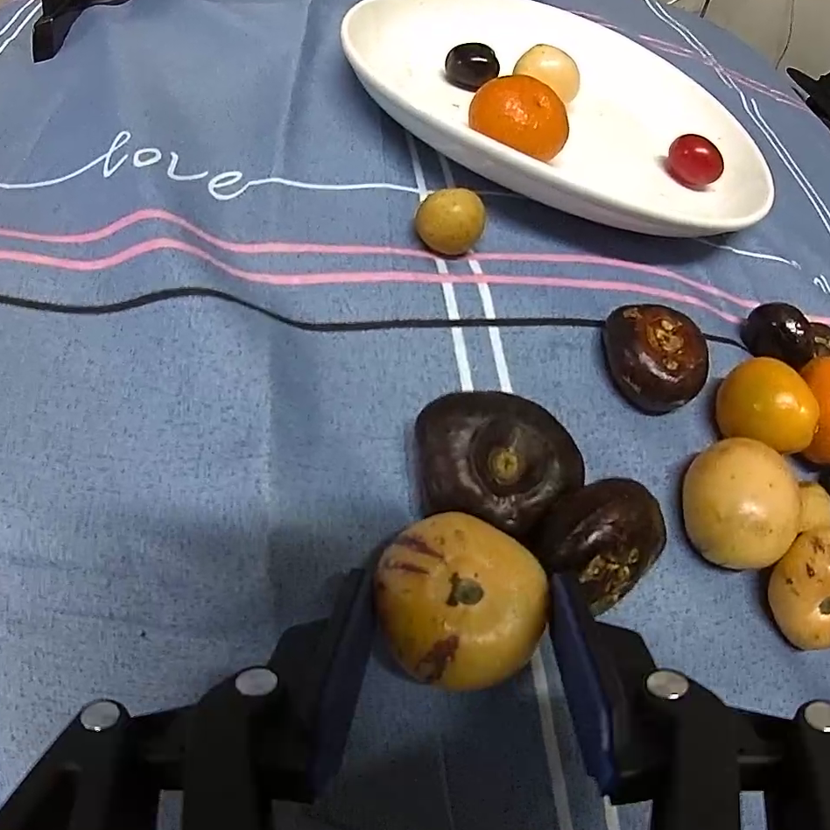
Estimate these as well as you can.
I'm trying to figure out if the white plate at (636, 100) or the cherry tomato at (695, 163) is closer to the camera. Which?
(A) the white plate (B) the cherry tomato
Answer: (B) the cherry tomato
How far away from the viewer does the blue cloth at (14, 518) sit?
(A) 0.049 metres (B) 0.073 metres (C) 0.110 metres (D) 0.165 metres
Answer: (C) 0.110 metres
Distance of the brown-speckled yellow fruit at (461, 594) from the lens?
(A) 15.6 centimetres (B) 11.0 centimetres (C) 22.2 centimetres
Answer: (B) 11.0 centimetres
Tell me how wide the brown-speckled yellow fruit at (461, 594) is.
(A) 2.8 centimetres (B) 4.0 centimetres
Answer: (B) 4.0 centimetres
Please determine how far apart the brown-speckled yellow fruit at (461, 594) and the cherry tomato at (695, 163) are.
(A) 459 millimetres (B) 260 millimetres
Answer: (B) 260 millimetres
